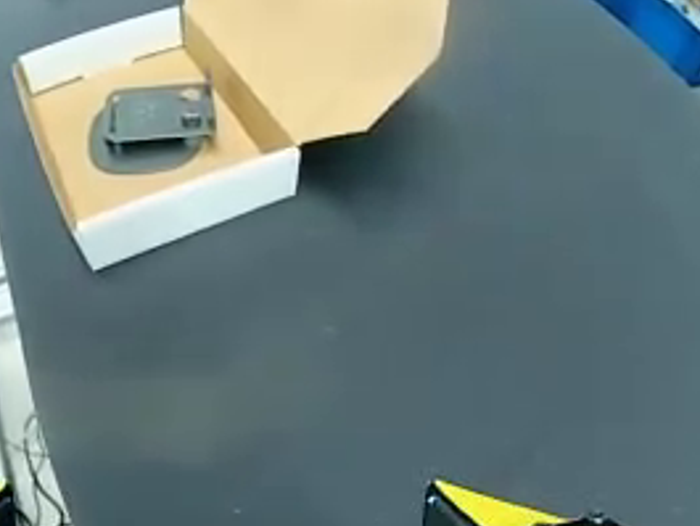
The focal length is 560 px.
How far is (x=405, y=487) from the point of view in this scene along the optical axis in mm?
268

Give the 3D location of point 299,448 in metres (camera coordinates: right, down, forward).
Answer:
(-0.023, 0.093, 0.271)

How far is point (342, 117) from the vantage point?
0.324m

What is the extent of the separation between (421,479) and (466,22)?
43.6 centimetres

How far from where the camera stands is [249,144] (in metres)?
0.381

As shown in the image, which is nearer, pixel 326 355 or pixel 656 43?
pixel 326 355

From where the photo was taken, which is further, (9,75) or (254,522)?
(9,75)

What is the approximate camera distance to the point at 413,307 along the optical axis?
326 millimetres

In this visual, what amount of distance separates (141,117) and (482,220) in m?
0.244

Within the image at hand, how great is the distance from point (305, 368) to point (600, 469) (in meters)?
0.185

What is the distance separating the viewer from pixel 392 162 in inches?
15.33

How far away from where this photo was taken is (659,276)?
374mm

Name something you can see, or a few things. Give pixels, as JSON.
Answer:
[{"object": "box", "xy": [167, 183]}]

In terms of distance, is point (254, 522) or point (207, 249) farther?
point (207, 249)

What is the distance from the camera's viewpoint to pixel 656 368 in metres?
0.331

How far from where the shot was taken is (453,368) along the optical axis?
1.012 ft

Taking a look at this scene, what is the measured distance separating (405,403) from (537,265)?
13.7 centimetres

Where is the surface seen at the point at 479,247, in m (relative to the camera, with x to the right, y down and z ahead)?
(0.085, -0.011, 0.359)
